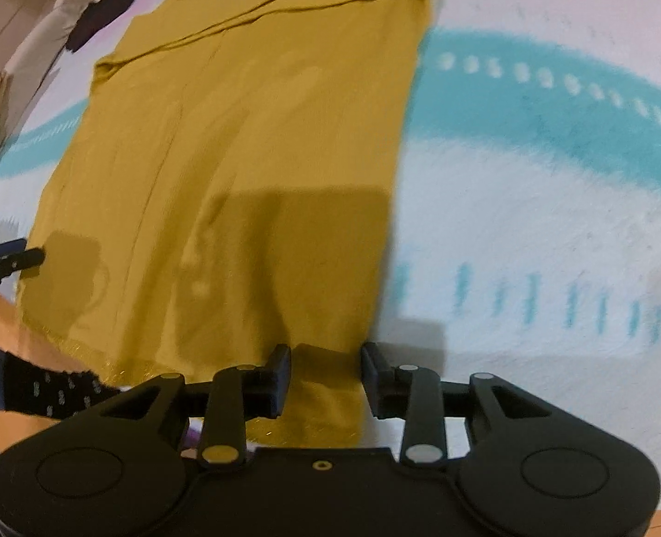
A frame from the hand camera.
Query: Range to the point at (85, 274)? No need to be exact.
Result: Approx. 24 centimetres.
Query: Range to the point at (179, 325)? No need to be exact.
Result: Approx. 20 centimetres.
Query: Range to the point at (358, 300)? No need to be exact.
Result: Approx. 17 centimetres.
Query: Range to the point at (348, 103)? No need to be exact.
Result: Approx. 20 centimetres.
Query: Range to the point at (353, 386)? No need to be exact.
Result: Approx. 16 centimetres.
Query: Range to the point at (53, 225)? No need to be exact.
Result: Approx. 28 centimetres.
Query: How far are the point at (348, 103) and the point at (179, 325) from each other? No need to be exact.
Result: Approx. 18 centimetres.
